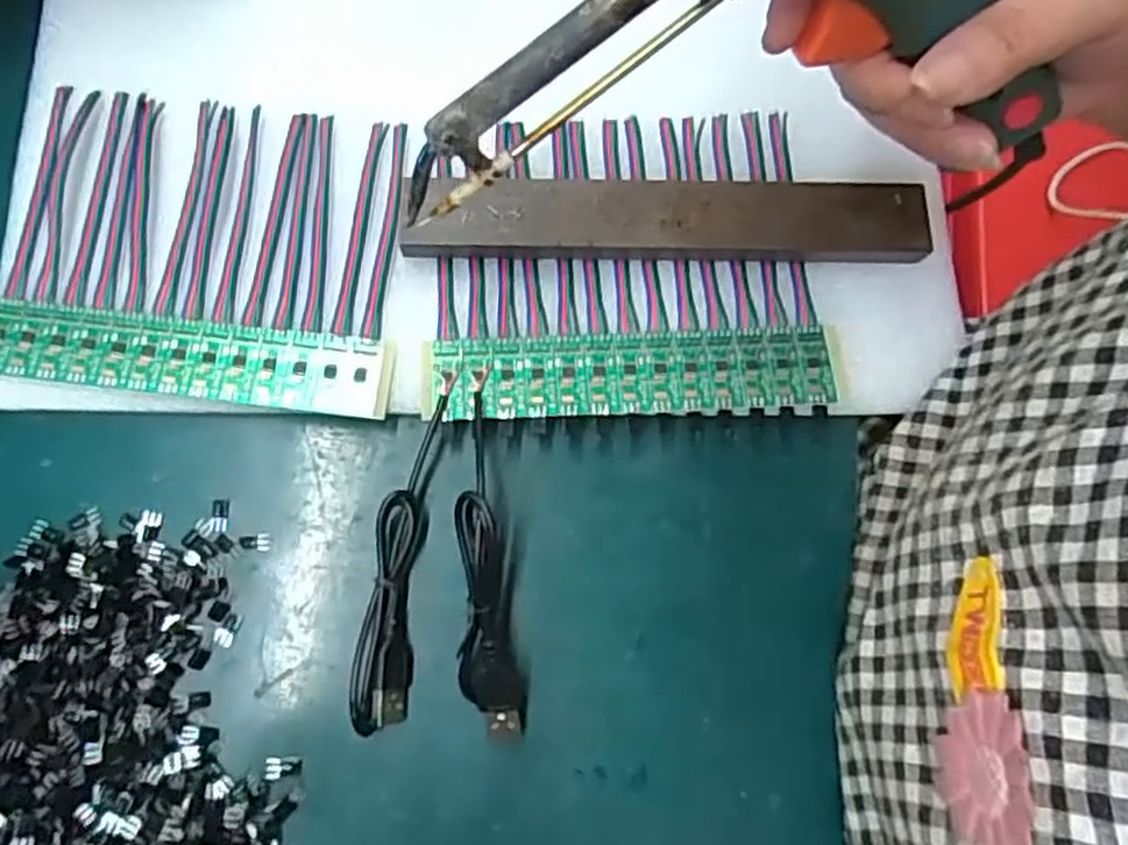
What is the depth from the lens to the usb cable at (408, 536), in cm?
32.1
